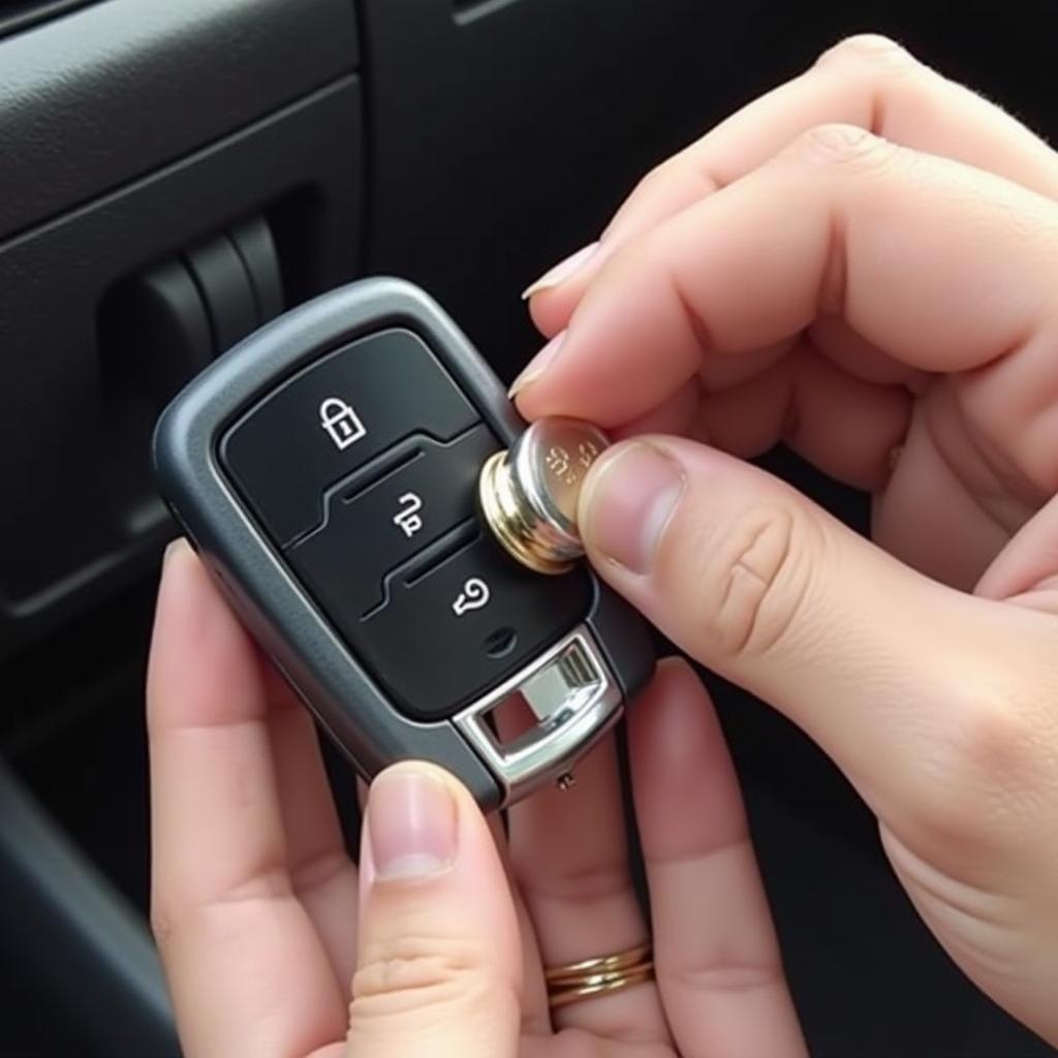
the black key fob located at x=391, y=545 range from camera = 39.1 cm
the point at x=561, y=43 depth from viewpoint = 47.2 cm
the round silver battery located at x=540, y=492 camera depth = 38.6 cm
